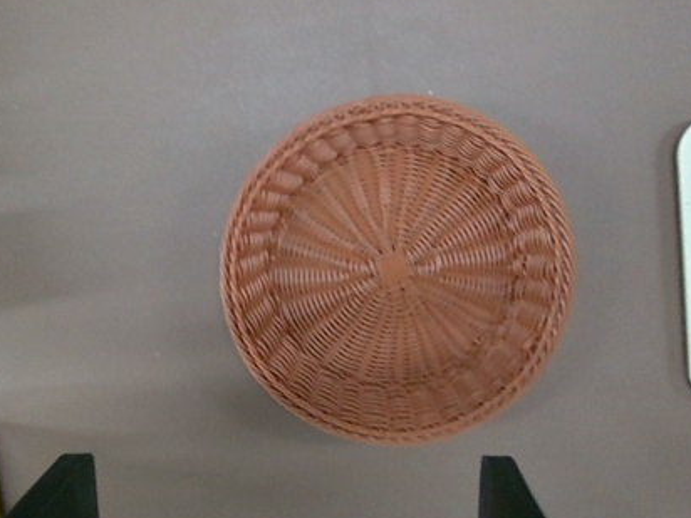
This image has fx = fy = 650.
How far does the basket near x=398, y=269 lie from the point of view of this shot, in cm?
57.8 cm.
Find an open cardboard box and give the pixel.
I don't see any open cardboard box in this image.
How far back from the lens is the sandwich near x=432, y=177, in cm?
I can't answer that: there isn't a sandwich in the photo.
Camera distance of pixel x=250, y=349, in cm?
54.8 cm.
